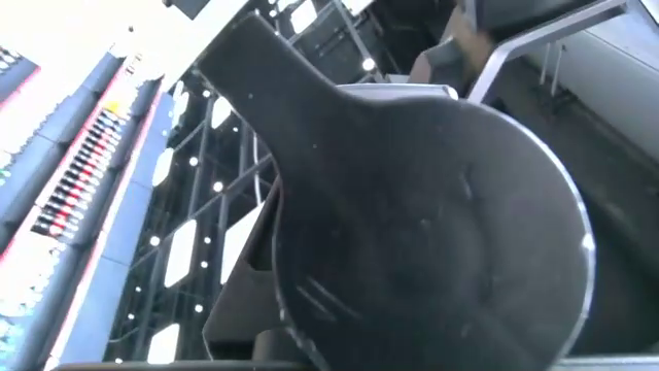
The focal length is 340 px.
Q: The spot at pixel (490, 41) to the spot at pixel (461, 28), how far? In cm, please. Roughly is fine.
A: 3 cm
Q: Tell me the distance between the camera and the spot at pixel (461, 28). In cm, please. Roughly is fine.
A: 22 cm
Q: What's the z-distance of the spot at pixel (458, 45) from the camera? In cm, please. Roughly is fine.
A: 22 cm
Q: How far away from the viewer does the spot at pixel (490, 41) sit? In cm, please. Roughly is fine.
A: 20 cm
